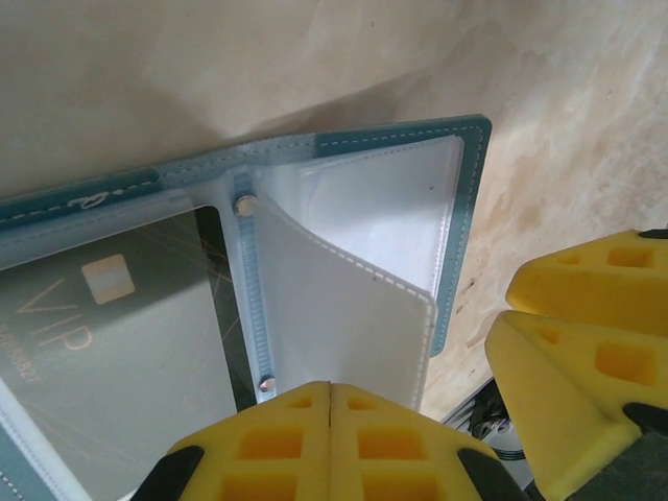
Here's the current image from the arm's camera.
If a divider is placed between the dark card at x=116, y=314 and the pale translucent leaf at x=334, y=314, on which side of it in the image does the pale translucent leaf at x=334, y=314 end up, right or left? right
In a selfie-style mirrored version of this photo, is the dark card at x=116, y=314 on the right side? yes
